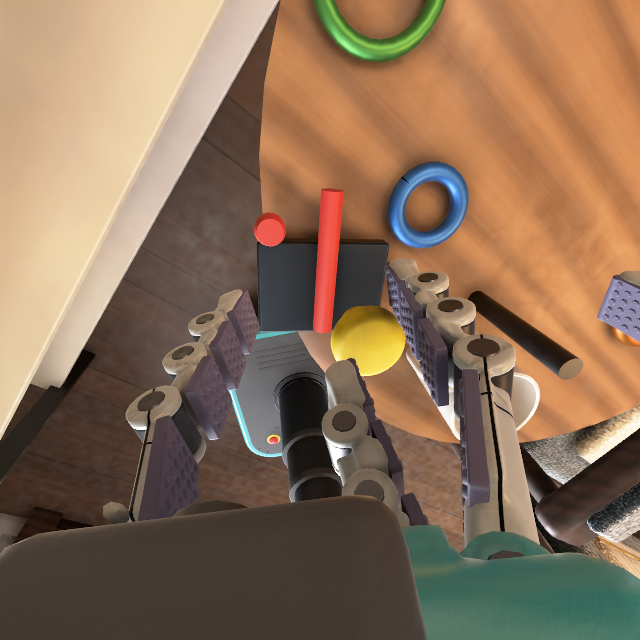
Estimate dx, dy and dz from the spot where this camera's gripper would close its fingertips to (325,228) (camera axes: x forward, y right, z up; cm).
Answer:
(12.1, 0.5, 7.0)

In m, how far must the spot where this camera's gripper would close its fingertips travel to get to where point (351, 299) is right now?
0.181

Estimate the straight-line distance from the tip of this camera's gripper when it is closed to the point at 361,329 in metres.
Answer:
0.021

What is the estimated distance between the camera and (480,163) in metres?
0.304

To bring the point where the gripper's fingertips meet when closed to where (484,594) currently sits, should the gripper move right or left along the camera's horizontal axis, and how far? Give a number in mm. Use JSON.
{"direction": "right", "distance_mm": 17}

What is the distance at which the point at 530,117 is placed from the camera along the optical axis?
29.2 cm

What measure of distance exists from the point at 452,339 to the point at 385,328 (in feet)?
0.192

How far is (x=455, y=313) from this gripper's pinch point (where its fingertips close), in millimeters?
62

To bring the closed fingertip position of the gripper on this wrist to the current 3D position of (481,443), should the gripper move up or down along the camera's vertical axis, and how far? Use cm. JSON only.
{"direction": "down", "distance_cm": 2.7}

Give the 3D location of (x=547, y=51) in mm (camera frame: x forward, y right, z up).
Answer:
(271, 182, 215)

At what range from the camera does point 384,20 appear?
246 mm

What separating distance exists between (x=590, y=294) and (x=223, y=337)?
44.1cm

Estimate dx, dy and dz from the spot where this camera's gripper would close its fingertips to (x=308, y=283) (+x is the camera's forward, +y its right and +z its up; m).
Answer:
(0.163, -0.010, 0.031)

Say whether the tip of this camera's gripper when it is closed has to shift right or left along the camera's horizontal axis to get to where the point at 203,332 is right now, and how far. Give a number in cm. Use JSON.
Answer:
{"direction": "left", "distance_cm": 4.5}

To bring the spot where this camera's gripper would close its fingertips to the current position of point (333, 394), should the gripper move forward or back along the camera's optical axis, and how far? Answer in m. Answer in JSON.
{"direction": "back", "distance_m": 0.029}

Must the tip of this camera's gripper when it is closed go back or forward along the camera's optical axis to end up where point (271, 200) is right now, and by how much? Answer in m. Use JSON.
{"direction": "forward", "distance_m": 0.144}

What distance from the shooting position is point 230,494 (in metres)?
1.699

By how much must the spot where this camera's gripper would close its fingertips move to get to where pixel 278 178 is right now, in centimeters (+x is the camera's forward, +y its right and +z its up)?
(13.6, -3.4, 11.6)

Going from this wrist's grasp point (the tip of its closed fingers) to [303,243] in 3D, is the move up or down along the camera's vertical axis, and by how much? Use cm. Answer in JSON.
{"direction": "up", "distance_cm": 6.4}

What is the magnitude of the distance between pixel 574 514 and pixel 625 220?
580 mm
